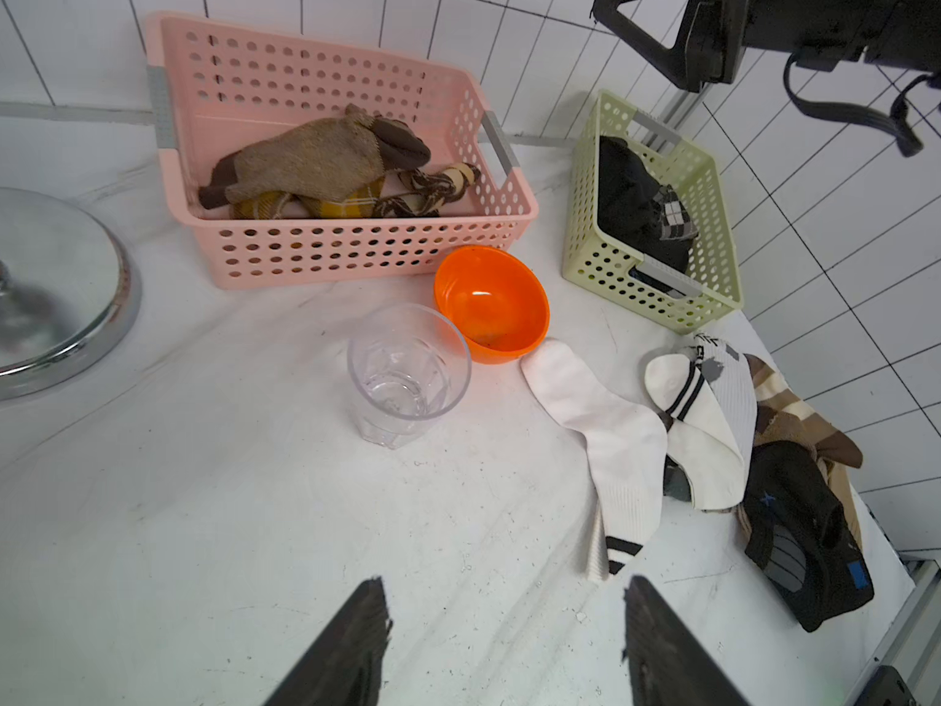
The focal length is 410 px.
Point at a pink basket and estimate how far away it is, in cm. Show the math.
Pixel: (243, 83)
Opposite edges: (159, 154), (498, 125)
Apparent size = √((498 − 159)² + (154 − 125)²) = 340 px
Physical size ≈ 30.3 cm
Distance = focal length × physical size ÷ apparent size = 410 × 30.3 ÷ 340 = 36.5 cm
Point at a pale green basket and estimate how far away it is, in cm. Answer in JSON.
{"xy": [600, 259], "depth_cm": 46.2}
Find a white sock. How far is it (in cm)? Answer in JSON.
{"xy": [620, 426], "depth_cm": 41.4}
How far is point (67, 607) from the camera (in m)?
0.23
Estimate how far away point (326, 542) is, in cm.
28.9
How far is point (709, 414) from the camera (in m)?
0.43
